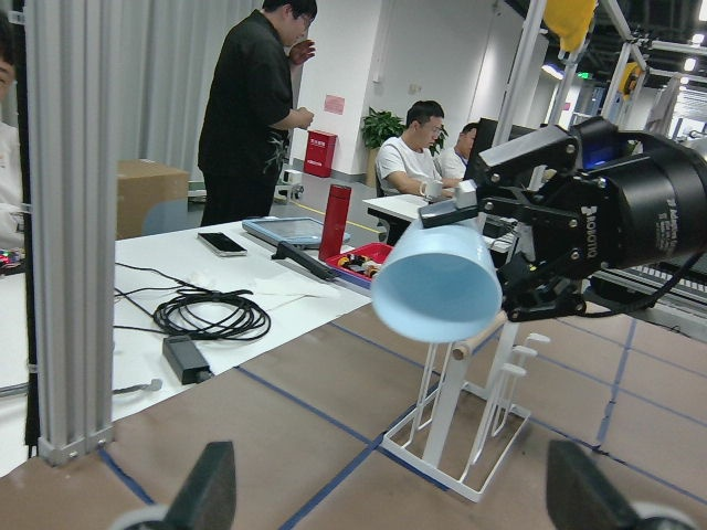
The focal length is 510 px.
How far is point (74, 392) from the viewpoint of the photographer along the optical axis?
0.495m

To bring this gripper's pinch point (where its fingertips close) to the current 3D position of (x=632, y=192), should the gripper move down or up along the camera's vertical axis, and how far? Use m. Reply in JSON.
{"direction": "up", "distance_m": 0.108}

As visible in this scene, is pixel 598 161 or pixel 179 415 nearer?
pixel 598 161

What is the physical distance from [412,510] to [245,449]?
201 mm

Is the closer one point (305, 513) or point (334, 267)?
point (305, 513)

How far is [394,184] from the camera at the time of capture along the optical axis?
9.191 ft

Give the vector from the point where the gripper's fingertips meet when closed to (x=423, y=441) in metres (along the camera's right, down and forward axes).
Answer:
(0.076, 0.171, 0.511)

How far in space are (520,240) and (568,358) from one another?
70.9 centimetres

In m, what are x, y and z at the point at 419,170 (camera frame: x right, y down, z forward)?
(0.354, -0.543, 2.880)

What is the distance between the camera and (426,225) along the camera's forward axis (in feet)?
1.256

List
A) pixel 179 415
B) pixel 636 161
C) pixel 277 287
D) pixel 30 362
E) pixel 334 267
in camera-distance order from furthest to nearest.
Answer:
pixel 334 267 > pixel 277 287 > pixel 179 415 > pixel 30 362 > pixel 636 161

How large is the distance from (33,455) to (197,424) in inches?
6.65

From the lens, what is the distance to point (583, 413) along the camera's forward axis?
0.828 m

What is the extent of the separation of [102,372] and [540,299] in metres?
0.425

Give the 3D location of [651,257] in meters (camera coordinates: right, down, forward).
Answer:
(0.204, -0.006, 0.355)

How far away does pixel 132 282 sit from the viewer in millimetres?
1115

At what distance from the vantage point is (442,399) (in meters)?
0.584

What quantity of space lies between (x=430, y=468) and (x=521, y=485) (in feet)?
0.400

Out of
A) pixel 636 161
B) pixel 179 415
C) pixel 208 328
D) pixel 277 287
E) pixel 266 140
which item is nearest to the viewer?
pixel 636 161

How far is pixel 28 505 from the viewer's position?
46.9 cm

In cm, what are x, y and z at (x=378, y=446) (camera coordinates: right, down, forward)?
(2.8, 22.8, 65.1)

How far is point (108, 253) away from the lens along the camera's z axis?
47.9cm

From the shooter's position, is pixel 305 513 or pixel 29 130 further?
pixel 305 513

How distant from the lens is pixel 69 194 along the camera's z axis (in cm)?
42.4

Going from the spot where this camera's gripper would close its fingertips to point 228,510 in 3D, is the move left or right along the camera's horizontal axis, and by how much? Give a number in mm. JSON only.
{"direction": "left", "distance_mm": 47}

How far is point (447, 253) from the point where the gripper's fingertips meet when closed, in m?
0.202

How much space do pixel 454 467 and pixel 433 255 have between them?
1.226ft
